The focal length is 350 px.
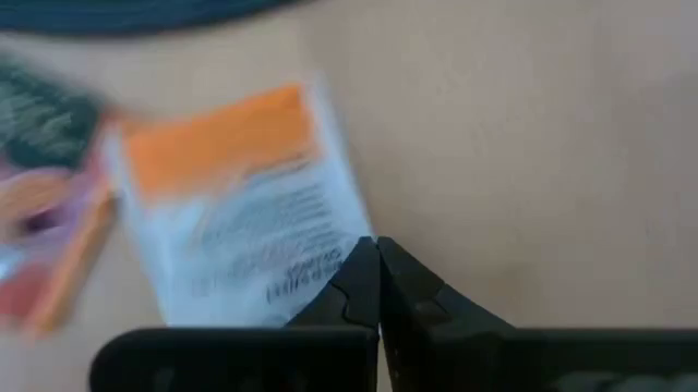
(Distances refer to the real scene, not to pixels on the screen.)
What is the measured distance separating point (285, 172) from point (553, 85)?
8.9cm

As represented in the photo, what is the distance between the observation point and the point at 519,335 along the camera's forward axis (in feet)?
0.12

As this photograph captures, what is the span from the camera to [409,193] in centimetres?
11.3

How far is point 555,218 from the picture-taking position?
0.11 m

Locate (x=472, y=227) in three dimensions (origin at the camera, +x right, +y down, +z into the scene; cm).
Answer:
(4.0, 1.1, 11.3)

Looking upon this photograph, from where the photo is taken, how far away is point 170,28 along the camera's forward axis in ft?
0.36

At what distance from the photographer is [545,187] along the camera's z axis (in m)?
0.11

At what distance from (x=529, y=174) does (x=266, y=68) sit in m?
0.09

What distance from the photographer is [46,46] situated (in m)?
0.11

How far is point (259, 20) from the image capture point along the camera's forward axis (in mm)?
112

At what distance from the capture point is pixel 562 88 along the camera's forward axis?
0.368 ft

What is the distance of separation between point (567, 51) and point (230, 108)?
0.353 ft

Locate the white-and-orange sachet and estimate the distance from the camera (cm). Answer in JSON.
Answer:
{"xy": [235, 212], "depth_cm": 10.7}

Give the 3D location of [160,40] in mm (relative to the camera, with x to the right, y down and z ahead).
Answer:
(-60, -49, 113)

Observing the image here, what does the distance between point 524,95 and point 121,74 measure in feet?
0.42
